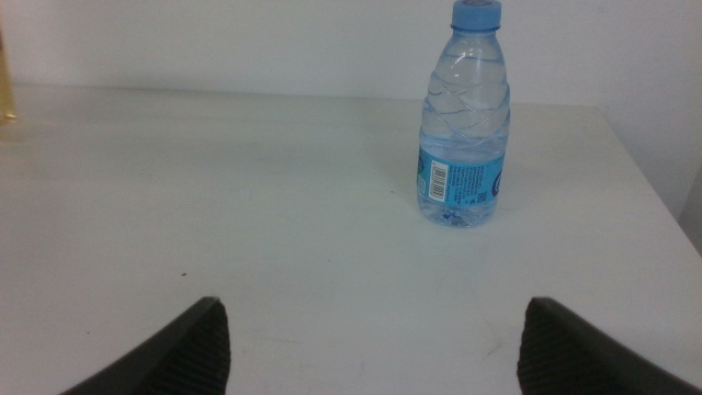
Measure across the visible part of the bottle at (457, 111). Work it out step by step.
Actual size: about 5.9 cm
Edges: (422, 107), (508, 117)
Size in pixels = sqrt((508 - 422)^2 + (117 - 107)^2) = 87 px
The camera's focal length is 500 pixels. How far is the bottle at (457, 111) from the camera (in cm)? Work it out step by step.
Depth = focal length * actual size / size in pixels = 500 * 5.9 / 87 = 33.9 cm
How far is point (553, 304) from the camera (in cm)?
11.0
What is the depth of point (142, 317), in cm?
31.7
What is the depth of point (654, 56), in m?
0.56
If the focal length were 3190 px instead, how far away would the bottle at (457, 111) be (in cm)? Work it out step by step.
Depth = focal length * actual size / size in pixels = 3190 * 5.9 / 87 = 216.3 cm
